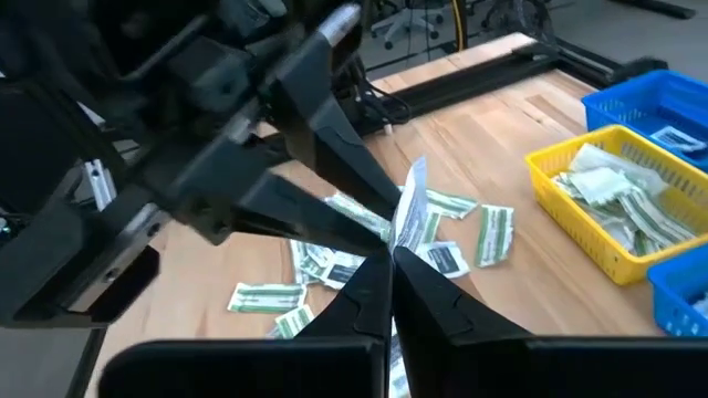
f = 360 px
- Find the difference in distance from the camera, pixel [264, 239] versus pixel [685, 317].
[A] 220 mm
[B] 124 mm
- [A]
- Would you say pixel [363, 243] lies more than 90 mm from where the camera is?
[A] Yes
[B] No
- [A]
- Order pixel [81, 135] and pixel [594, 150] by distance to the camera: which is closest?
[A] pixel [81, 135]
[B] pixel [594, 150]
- [B]
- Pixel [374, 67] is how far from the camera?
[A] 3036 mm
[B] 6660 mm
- [A]
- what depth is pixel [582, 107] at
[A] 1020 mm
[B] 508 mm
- [B]
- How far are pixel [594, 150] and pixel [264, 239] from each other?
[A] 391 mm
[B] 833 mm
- [A]
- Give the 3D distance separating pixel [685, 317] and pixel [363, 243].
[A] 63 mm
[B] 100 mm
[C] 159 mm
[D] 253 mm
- [D]
